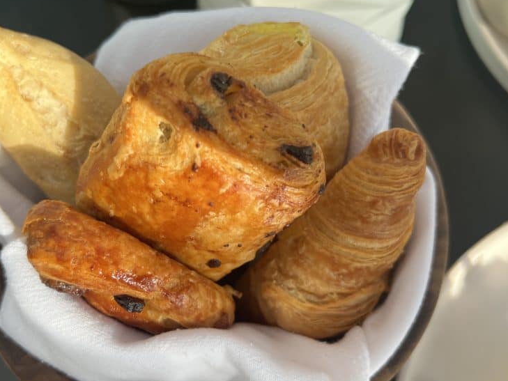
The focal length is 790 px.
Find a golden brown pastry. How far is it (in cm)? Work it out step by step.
Pixel: (200, 164)
Edges: (95, 143), (320, 188)
Size in pixels = √((320 − 95)² + (188 − 143)²) = 229 px
Real size ≈ 8.5 cm
Depth = focal length × real size / size in pixels = 790 × 8.5 / 229 = 29.3 cm
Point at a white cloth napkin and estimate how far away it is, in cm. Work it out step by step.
Pixel: (211, 354)
Edges: (29, 350), (428, 172)
Size in pixels = √((428 − 29)² + (350 − 172)²) = 437 px
Real size ≈ 17.4 cm
Depth = focal length × real size / size in pixels = 790 × 17.4 / 437 = 31.5 cm
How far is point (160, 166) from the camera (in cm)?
29.6
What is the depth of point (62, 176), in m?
0.354
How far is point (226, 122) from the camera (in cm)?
28.8
